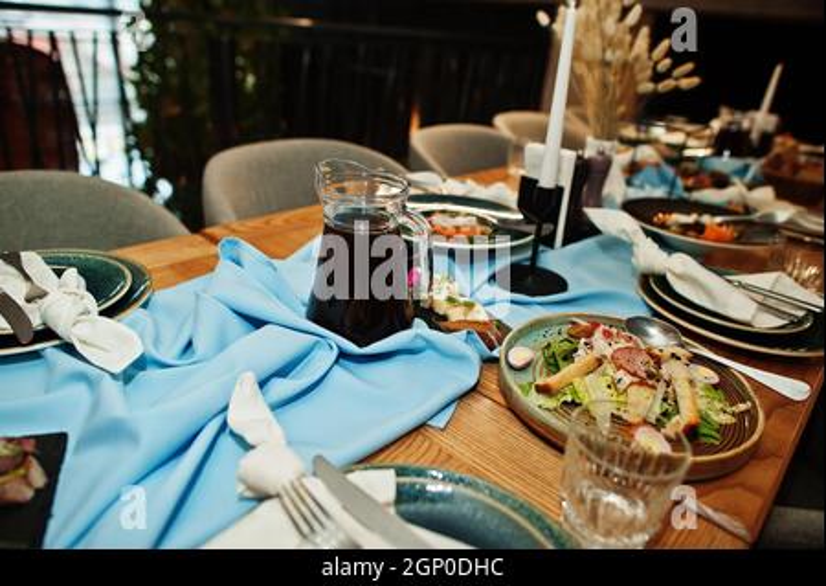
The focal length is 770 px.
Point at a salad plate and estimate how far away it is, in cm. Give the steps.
Pixel: (634, 386)
Edges: (502, 349), (762, 428)
Size in the image = √((762 - 502)² + (428 - 349)²) = 272 px
Actual size ≈ 27.6 cm
Depth = focal length × actual size / size in the image = 770 × 27.6 / 272 = 78.1 cm
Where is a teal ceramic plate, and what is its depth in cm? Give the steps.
Pixel: (560, 416)
Edges: (500, 360), (759, 438)
Size in the image = √((759 - 500)² + (438 - 360)²) = 270 px
Actual size ≈ 26.1 cm
Depth = focal length × actual size / size in the image = 770 × 26.1 / 270 = 74.4 cm
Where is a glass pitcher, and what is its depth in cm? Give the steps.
Pixel: (368, 254)
Edges: (362, 166), (371, 342)
Size in the image = √((371 - 362)² + (342 - 166)²) = 176 px
Actual size ≈ 19.0 cm
Depth = focal length × actual size / size in the image = 770 × 19.0 / 176 = 83.1 cm
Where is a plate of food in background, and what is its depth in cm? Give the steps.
Pixel: (700, 226)
Edges: (623, 208), (781, 241)
Size in the image = √((781 - 623)² + (241 - 208)²) = 161 px
Actual size ≈ 27.9 cm
Depth = focal length × actual size / size in the image = 770 × 27.9 / 161 = 133.4 cm
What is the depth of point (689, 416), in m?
0.730
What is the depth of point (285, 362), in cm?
79.2
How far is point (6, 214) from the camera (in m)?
1.115
